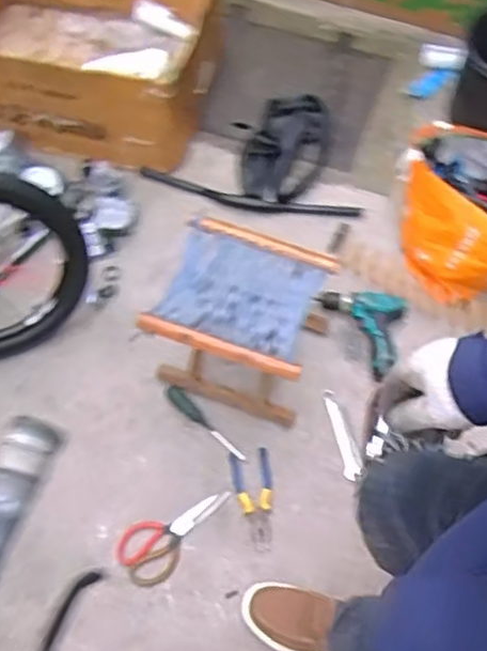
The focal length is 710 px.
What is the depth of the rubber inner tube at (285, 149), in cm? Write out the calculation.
Edges: (285, 97), (285, 203)
Actual size ≈ 26.3 cm
Apparent size = 203 − 97 = 106 px
Depth = focal length × actual size / apparent size = 710 × 26.3 / 106 = 176.2 cm
